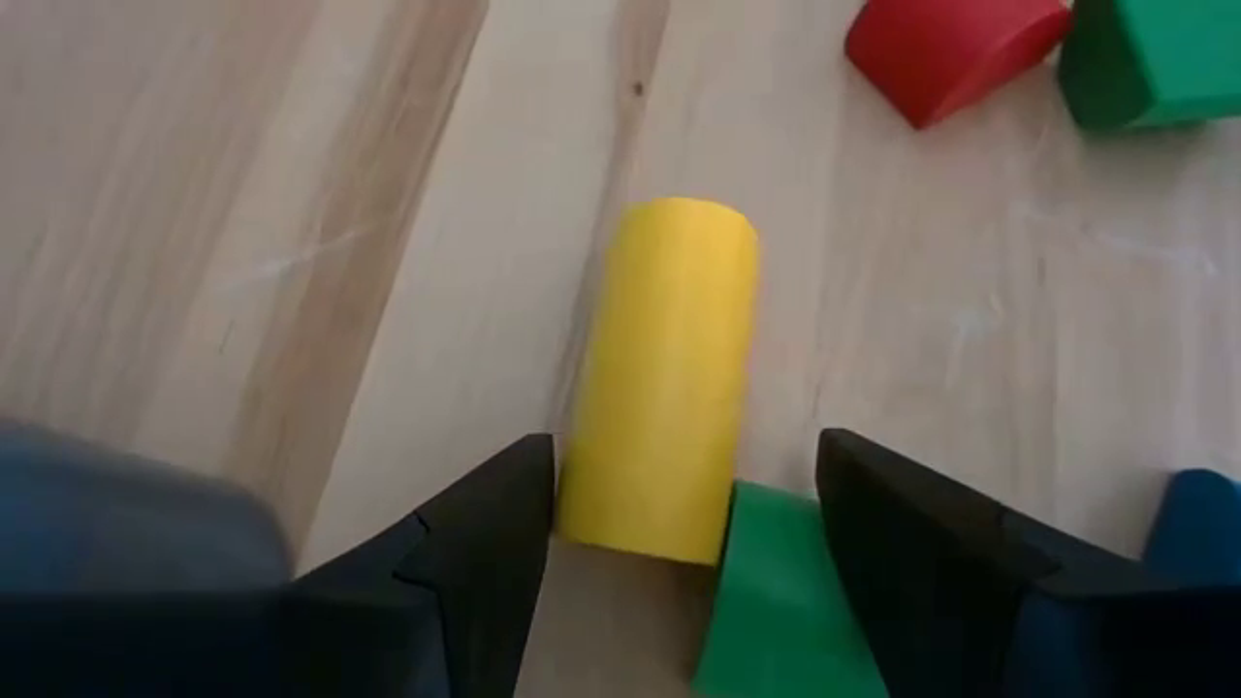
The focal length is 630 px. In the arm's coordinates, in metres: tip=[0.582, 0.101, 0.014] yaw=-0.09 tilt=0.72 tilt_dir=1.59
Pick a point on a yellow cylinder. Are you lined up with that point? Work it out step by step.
Yellow cylinder: at (660, 379)
Going straight down, the gripper lands at: (686, 458)
Offset right in the picture ≈ -0.003 m
Offset up in the picture ≈ 0.010 m
Picture right, in the arm's axes = (cos(yaw), sin(yaw)) = (cos(-0.09), sin(-0.09)) = (0.996, -0.090)
Picture up, in the arm's axes = (-sin(yaw), cos(yaw)) = (0.090, 0.996)
Move = offset right * picture right + offset up * picture up = -0.003 * (0.996, -0.090) + 0.010 * (0.090, 0.996) = (-0.002, 0.010) m
Target = tip + move = (0.582, 0.101) + (-0.002, 0.010) = (0.580, 0.111) m
Distance to move = sqrt((-0.002)^2 + 0.010^2) = 0.010 m
Lined up (within 0.02 m)? 0.010 < 0.02, so yes
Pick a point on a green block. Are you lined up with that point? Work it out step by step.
Green block: at (778, 594)
Going straight down, the gripper lands at: (686, 458)
Offset right in the picture ≈ 0.013 m
Offset up in the picture ≈ -0.022 m
Picture right, in the arm's axes = (cos(yaw), sin(yaw)) = (cos(-0.09), sin(-0.09)) = (0.996, -0.090)
Picture up, in the arm's axes = (-sin(yaw), cos(yaw)) = (0.090, 0.996)
Move = offset right * picture right + offset up * picture up = 0.013 * (0.996, -0.090) + (-0.022) * (0.090, 0.996) = (0.011, -0.023) m
Target = tip + move = (0.582, 0.101) + (0.011, -0.023) = (0.593, 0.078) m
Distance to move = sqrt(0.011^2 + (-0.023)^2) = 0.025 m
Lined up (within 0.02 m)? 0.025 >= 0.02, so no
